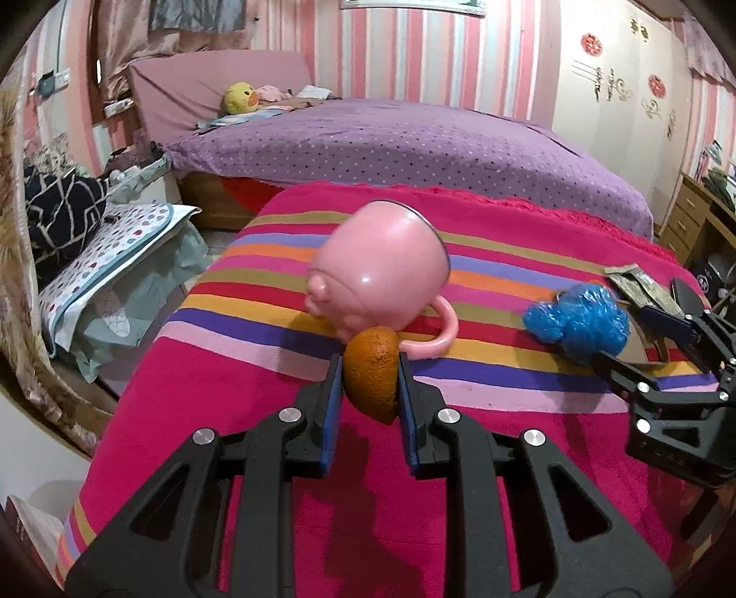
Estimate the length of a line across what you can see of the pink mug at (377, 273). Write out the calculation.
Real size ~ 7.7 cm
Opposite edges: (314, 258), (439, 289)
Size in pixels = sqrt((439 - 314)**2 + (289 - 258)**2) = 129 px
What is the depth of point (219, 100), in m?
1.24
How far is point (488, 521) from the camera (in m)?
0.04
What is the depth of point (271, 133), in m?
0.89
